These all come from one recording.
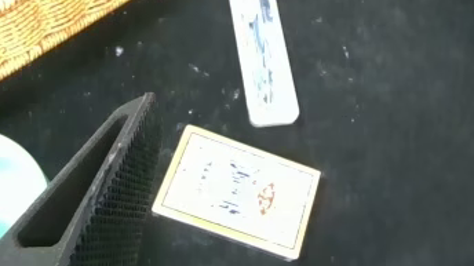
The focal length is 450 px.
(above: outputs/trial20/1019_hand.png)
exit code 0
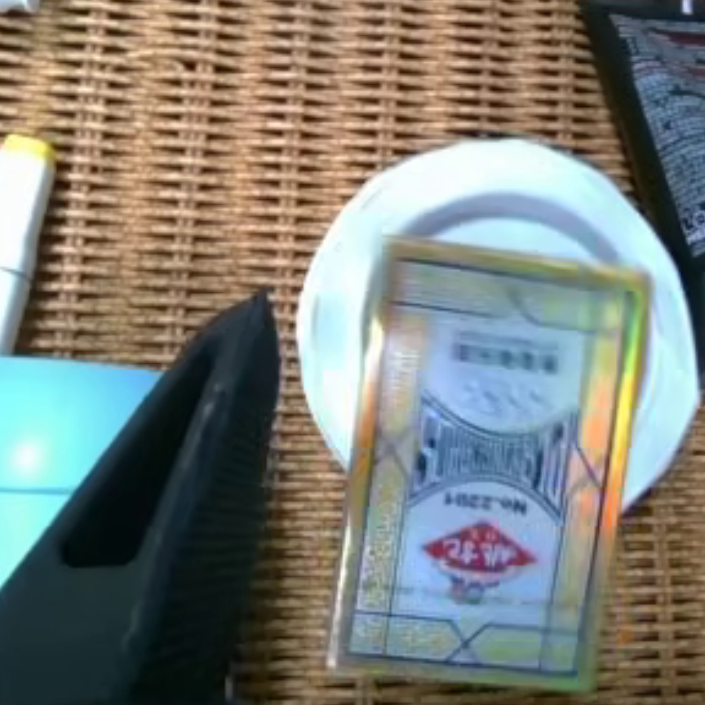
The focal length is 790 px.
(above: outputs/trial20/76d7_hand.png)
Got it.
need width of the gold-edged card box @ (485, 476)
6.2 cm

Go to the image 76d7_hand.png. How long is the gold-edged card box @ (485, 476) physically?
9.5 cm

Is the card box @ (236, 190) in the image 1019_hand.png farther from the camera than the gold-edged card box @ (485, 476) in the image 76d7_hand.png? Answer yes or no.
yes

